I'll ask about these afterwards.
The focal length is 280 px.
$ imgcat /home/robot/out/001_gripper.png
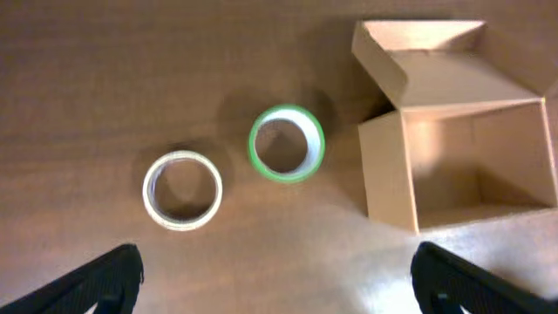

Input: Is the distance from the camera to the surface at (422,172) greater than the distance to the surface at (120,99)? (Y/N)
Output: Y.
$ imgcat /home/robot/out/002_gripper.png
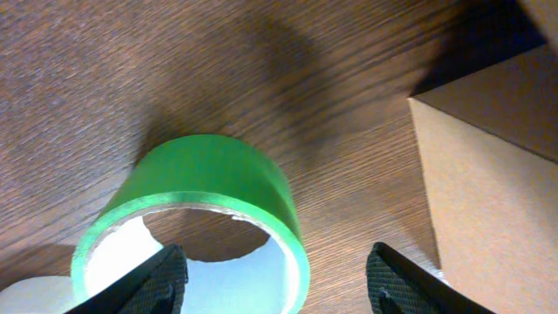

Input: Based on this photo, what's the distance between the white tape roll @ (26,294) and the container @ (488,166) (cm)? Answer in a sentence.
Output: Going straight from the white tape roll @ (26,294) to the container @ (488,166) covers 23.2cm.
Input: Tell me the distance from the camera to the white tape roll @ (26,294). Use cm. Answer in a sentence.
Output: The z-distance from the camera to the white tape roll @ (26,294) is 15.7cm.
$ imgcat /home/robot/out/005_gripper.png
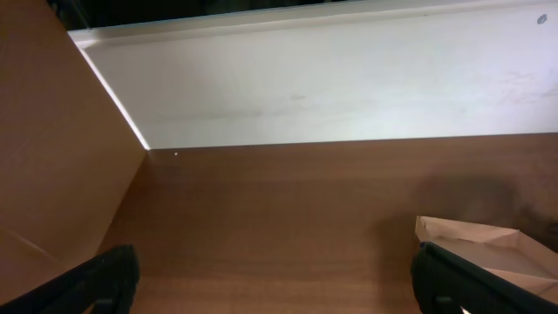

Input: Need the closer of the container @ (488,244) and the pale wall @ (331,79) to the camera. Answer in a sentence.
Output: When the container @ (488,244) and the pale wall @ (331,79) are compared by distance to the camera, the closer is the container.
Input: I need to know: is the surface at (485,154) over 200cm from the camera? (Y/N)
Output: N.
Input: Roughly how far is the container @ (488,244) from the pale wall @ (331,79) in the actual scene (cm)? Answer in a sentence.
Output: The straight-line distance between the container @ (488,244) and the pale wall @ (331,79) is 51.1cm.
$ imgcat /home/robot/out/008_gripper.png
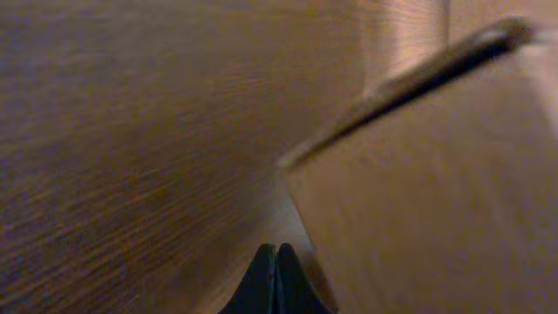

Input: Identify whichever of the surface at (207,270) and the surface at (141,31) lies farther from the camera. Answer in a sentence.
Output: Looking at the surface at (207,270) and the surface at (141,31), the one further back is the surface at (207,270).
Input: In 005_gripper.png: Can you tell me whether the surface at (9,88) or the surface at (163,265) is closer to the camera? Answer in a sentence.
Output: Out of the surface at (9,88) and the surface at (163,265), closest to the camera is the surface at (9,88).
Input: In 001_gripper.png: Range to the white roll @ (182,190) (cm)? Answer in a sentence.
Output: The white roll @ (182,190) is at a depth of 35.6cm.
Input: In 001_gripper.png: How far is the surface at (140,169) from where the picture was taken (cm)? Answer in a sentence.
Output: From where the picture was taken, the surface at (140,169) is about 34.9cm away.
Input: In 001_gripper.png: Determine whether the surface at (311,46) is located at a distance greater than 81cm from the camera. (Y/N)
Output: N.
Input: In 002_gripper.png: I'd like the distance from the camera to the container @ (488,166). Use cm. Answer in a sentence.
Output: The container @ (488,166) sits 9.0cm from the camera.
